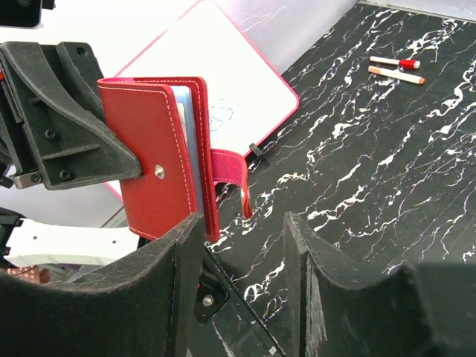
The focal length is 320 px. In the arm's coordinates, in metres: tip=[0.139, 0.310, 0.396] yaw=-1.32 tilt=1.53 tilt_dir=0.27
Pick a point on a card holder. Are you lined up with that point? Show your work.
Card holder: at (137, 98)
Spot straight below the gripper: (378, 351)
Gap right in the image ≈ -0.043 m
Gap up in the image ≈ 0.064 m
Image right, in the arm's axes = (cos(yaw), sin(yaw)) = (cos(-1.32), sin(-1.32)) = (0.248, -0.969)
Image up, in the arm's axes = (-sin(yaw), cos(yaw)) = (0.969, 0.248)
Move = gap right · image right + gap up · image up = -0.043 · (0.248, -0.969) + 0.064 · (0.969, 0.248) = (0.051, 0.058) m
New position = tip + move = (0.139, 0.310) + (0.051, 0.058) = (0.190, 0.368) m
Distance to move = √(0.051² + 0.058²) = 0.077 m
Lined up (within 0.02 m)? 0.077 ≥ 0.02, so no
